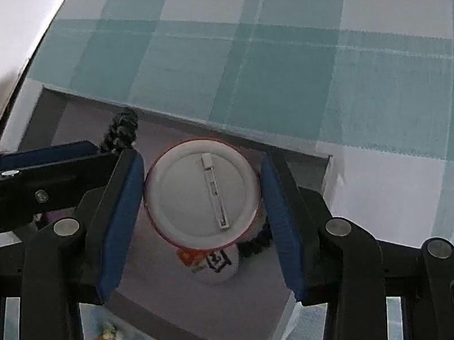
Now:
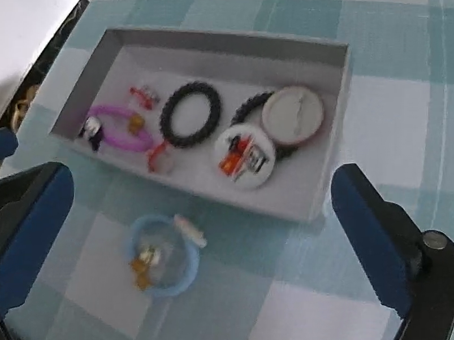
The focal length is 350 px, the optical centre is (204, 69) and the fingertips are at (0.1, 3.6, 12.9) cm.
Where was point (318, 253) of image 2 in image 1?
out of view
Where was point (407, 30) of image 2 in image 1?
[422, 79]
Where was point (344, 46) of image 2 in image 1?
[326, 154]
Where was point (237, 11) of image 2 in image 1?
[207, 42]
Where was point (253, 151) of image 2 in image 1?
[213, 252]
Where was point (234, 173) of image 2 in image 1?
[193, 265]
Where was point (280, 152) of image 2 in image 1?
[245, 249]
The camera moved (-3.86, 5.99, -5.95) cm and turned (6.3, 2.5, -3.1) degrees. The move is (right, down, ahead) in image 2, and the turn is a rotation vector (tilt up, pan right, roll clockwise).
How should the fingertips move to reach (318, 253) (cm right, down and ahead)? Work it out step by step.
Same point in image 1: out of view, so can't triangulate
Depth by eye ≈ 17.5 cm
Right of the camera ≈ 6.7 cm
Down from the camera ≈ 10.7 cm
Offset = (right, down, depth) - fingertips = (6.7, 10.7, 17.5) - (0.1, 3.6, 12.9) = (6.6, 7.1, 4.6) cm
Would closing now pinch that exact spot? no
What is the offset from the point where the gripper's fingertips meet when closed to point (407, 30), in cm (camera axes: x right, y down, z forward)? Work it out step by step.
Same point in image 1: (422, 79)
Lens distortion: too large to triangulate
Depth by eye ≈ 23.0 cm
Right of the camera ≈ 15.3 cm
Down from the camera ≈ -2.9 cm
Offset = (right, down, depth) - fingertips = (15.3, -2.9, 23.0) - (0.1, 3.6, 12.9) = (15.2, -6.5, 10.1) cm
Would closing now pinch that exact spot? no
